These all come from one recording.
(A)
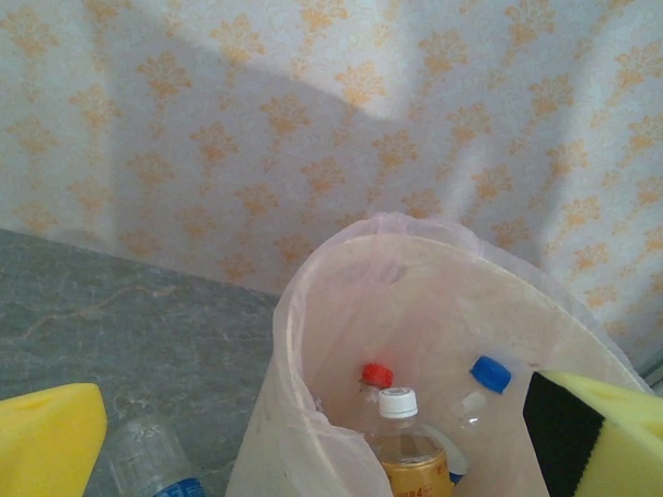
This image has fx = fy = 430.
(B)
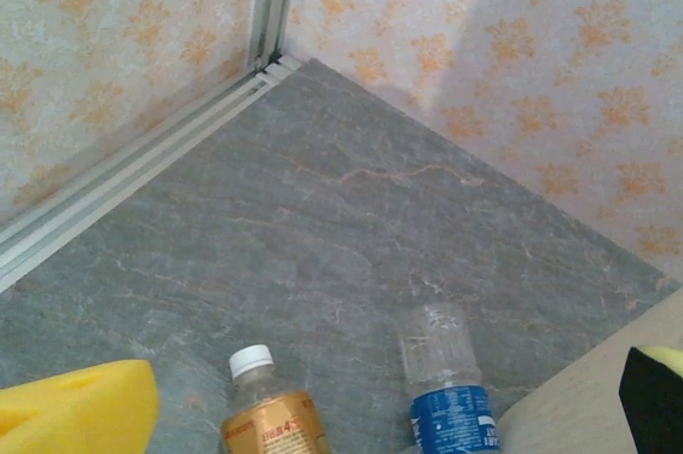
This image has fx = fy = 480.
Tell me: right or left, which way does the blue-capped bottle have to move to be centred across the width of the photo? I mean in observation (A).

right

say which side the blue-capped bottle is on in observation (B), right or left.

right

